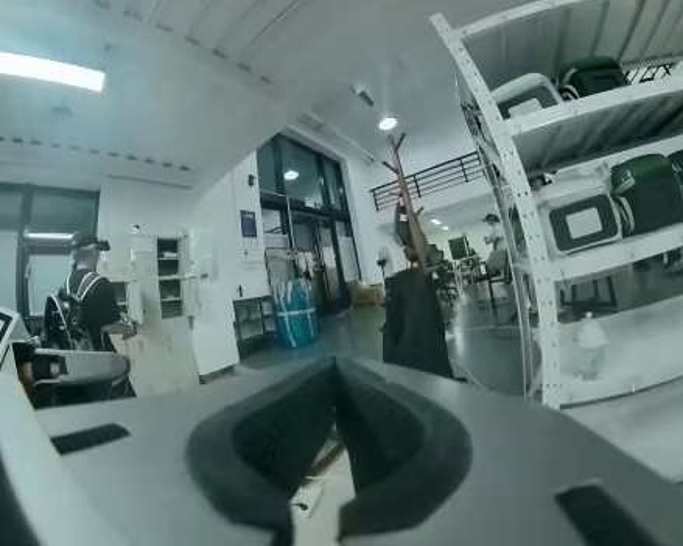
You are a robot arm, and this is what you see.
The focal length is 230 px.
Seen from the camera, the spot at column 442, row 182 lies at a depth of 19.4 feet.
The photo places the spot at column 157, row 106 at a depth of 4.9 feet.
The depth of the spot at column 462, row 318 is 9.6 feet.
Looking at the spot at column 271, row 203 and the spot at column 210, row 109, the one further back is the spot at column 271, row 203.
As for the spot at column 310, row 231 and the spot at column 119, row 235, the farther away is the spot at column 310, row 231.
The distance of the spot at column 119, row 235 from the spot at column 310, row 231 is about 12.5 feet.
